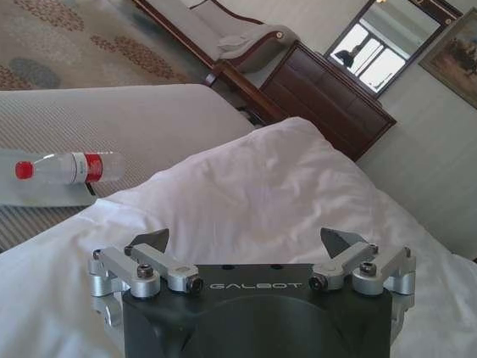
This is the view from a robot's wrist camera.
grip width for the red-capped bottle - 5.9 centimeters
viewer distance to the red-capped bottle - 63.1 centimeters
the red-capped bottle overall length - 21.2 centimeters
